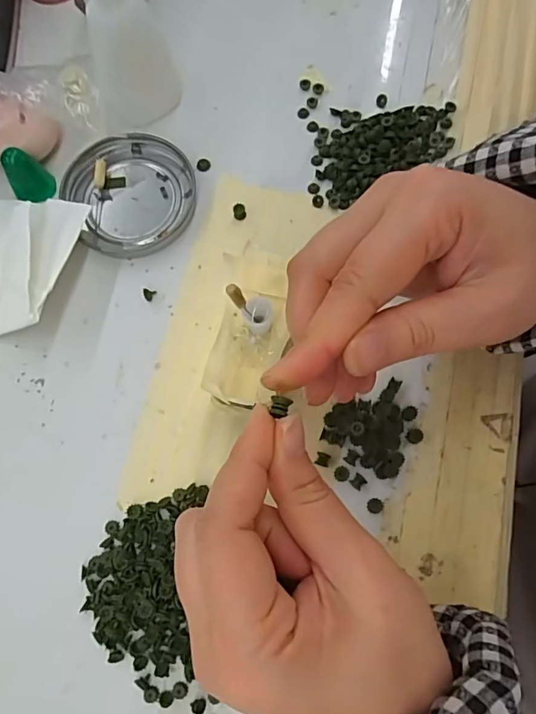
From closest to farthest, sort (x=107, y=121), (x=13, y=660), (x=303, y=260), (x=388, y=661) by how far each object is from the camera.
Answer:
1. (x=388, y=661)
2. (x=303, y=260)
3. (x=13, y=660)
4. (x=107, y=121)

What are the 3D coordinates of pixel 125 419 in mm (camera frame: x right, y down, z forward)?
(-77, 37, 263)

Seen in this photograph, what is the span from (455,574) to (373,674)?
0.117 metres

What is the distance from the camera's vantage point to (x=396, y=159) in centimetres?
30.0

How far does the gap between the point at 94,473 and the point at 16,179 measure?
0.582 ft

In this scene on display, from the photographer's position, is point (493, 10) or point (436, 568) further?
point (493, 10)

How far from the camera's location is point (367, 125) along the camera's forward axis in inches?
12.09

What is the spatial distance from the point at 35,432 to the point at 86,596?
9.1 cm

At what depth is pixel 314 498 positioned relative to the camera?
5.94 inches

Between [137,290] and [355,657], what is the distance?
22.3cm

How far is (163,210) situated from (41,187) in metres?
0.074

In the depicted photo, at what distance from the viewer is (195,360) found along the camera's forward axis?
271 millimetres

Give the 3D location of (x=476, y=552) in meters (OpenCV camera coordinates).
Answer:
(0.104, 0.100, 0.230)

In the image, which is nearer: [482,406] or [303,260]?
[303,260]

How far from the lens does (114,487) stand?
25.0 cm

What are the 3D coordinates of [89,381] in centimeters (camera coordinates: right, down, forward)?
(-9.9, 1.7, 27.0)

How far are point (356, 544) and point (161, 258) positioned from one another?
0.207 metres

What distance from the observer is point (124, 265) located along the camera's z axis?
0.292 m

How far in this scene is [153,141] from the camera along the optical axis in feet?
1.032

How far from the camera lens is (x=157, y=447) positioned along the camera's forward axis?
25.7cm

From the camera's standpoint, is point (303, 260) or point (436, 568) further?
point (436, 568)

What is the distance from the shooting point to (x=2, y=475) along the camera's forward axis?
25.5cm

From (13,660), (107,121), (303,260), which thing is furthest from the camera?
(107,121)
